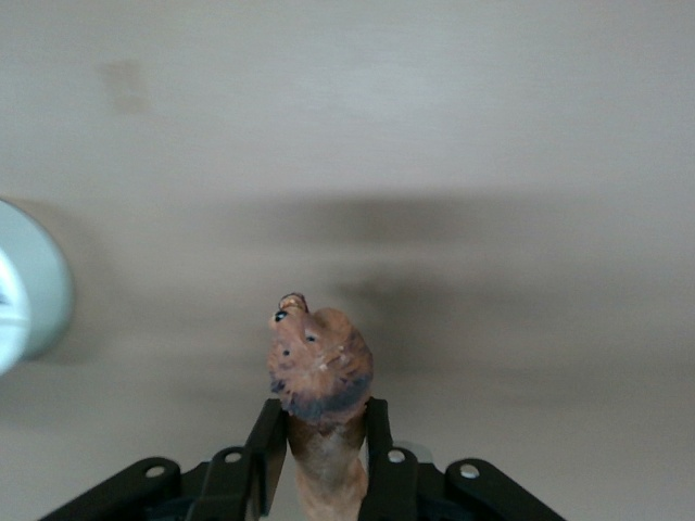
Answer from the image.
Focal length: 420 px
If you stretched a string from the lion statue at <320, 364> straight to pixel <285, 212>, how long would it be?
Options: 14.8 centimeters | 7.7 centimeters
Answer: 14.8 centimeters
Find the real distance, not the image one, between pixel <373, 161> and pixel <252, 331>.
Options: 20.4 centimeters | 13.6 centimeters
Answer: 13.6 centimeters
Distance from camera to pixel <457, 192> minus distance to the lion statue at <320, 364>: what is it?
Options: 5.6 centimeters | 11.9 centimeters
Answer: 11.9 centimeters
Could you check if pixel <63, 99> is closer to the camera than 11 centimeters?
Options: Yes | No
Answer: No
